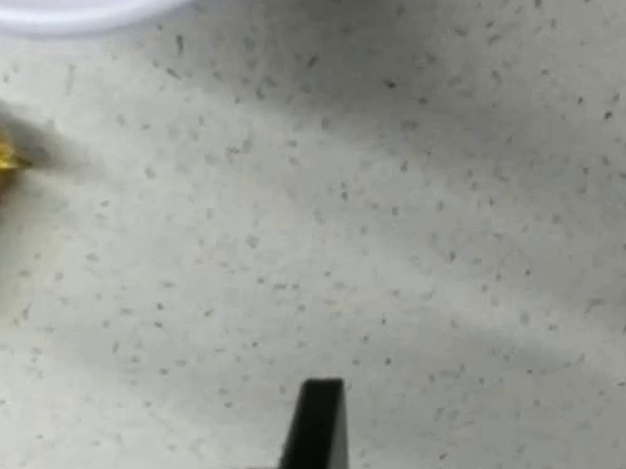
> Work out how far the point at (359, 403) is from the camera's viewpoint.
Approx. 301 millimeters
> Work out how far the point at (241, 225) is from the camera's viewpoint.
Approx. 277 millimeters
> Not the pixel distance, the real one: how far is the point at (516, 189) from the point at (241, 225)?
Approx. 82 millimeters
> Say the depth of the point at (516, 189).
Approx. 256 millimeters
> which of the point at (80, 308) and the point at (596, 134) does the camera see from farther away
The point at (80, 308)
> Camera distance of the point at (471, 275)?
Approx. 272 millimeters
